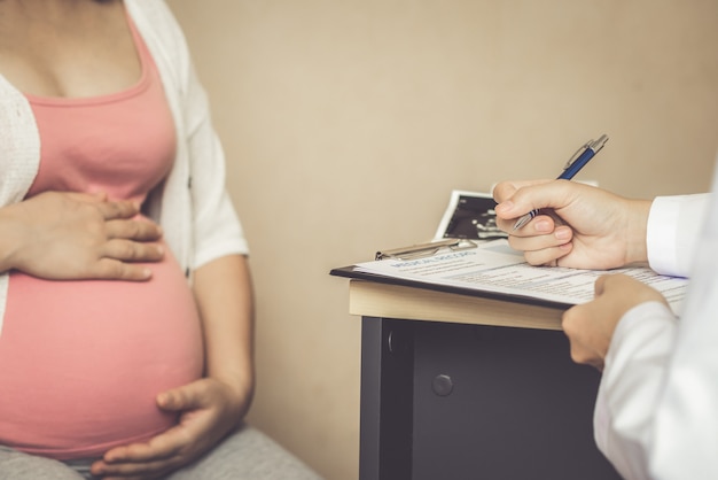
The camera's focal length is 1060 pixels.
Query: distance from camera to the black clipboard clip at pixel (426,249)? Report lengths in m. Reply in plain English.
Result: I'd say 0.915 meters.
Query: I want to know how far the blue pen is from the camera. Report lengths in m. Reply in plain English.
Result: It's roughly 0.944 meters from the lens.
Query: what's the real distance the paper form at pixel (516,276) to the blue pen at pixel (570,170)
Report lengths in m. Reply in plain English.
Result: Somewhere around 0.160 meters.
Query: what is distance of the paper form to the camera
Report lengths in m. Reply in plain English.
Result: Roughly 0.830 meters.
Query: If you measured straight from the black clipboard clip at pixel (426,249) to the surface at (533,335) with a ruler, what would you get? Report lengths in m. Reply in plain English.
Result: About 0.118 meters, straight-line.
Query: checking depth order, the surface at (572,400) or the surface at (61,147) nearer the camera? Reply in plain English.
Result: The nearer one is the surface at (572,400).
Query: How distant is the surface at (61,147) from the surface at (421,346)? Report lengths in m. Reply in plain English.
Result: I get 0.418 meters.
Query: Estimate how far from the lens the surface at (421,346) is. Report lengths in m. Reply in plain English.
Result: Looks like 0.916 meters.
